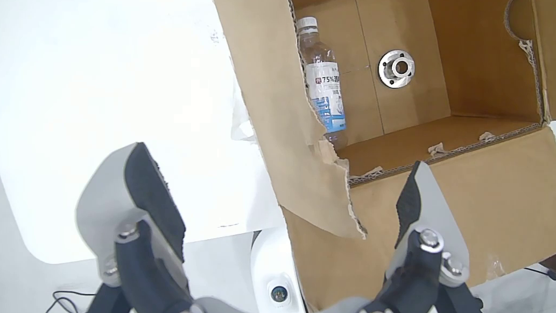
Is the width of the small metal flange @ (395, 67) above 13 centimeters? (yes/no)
no
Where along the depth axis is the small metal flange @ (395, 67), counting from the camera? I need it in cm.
Looks like 38.6 centimeters.
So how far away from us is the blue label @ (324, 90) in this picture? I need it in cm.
33.5 centimeters or so.
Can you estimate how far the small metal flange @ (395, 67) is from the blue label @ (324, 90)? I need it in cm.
I'd say 13.7 centimeters.
